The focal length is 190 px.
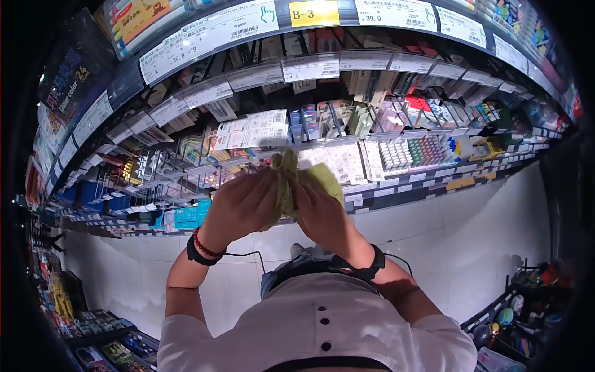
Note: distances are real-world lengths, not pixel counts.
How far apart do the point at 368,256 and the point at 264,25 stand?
341 millimetres

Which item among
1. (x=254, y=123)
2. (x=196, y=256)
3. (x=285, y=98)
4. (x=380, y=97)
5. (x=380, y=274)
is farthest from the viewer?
(x=285, y=98)

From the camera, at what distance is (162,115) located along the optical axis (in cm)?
24.3

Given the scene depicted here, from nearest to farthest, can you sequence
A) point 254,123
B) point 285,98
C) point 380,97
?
point 380,97, point 254,123, point 285,98

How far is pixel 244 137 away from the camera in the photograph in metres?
0.48

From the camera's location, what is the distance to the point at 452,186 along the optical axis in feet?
3.85

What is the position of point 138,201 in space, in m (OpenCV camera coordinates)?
(-0.914, 0.084, 0.763)

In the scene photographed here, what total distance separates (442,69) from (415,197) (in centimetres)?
117.0

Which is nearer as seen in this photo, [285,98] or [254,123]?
[254,123]

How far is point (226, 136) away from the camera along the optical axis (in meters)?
0.49

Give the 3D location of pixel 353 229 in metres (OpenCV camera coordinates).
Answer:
(0.080, 0.068, 0.289)

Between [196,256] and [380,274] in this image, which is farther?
[380,274]

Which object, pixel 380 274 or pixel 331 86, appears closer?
pixel 380 274

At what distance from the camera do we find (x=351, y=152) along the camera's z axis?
720 mm

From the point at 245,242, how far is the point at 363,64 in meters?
1.42

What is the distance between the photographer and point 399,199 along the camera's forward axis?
1229mm

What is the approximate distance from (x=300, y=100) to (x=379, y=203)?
0.95 metres

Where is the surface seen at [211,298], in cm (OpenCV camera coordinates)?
(-70.2, 86.1, 115.9)

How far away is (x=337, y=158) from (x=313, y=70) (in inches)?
20.20

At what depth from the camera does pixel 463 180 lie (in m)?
1.18

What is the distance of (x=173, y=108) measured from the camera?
0.786 feet

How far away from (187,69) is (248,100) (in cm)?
32.2

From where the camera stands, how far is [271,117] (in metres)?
0.48
